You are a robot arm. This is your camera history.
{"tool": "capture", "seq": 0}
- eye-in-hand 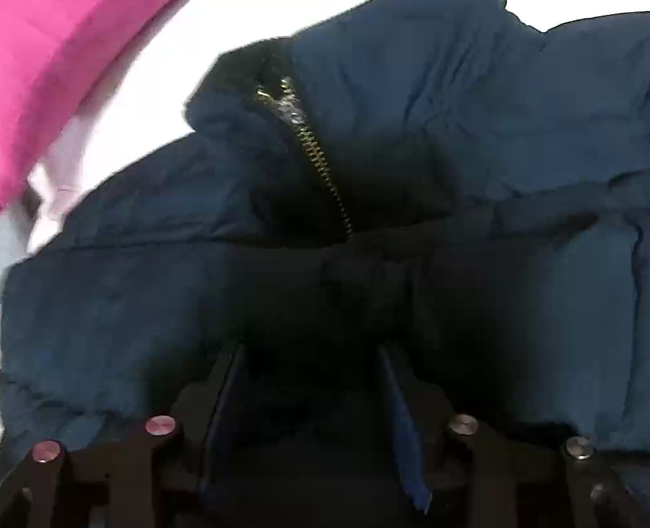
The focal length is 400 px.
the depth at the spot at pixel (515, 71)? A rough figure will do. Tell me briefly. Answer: Around 13 centimeters.
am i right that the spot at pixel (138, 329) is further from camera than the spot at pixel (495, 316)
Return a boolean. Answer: true
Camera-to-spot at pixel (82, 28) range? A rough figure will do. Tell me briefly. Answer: Roughly 21 centimeters.
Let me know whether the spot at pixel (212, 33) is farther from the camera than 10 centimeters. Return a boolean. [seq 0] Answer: true
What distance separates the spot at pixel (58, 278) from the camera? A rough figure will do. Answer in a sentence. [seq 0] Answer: I'd estimate 20 centimeters.
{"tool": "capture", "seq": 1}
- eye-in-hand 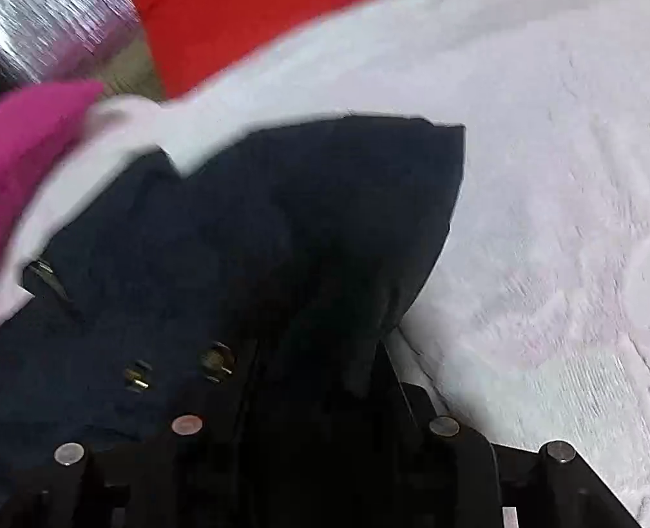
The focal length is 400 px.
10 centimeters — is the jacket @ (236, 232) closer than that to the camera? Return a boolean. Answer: false
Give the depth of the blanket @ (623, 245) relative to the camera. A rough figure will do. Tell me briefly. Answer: Approximately 14 centimeters.
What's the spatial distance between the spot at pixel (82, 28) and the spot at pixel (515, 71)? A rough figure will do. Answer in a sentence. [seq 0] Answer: It comes to 28 centimeters.
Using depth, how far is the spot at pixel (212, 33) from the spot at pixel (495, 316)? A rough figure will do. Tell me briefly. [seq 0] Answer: 29 centimeters or so.
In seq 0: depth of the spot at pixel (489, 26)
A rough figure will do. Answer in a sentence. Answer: I'd say 14 centimeters.
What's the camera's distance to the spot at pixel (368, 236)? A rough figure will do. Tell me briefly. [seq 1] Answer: 15 centimeters, roughly.
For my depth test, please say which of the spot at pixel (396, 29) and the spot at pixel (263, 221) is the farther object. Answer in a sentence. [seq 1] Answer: The spot at pixel (396, 29) is farther.
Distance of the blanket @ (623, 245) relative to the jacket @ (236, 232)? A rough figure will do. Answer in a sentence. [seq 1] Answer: It comes to 19 centimeters.
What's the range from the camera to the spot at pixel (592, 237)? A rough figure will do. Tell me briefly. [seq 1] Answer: 15 centimeters, roughly.
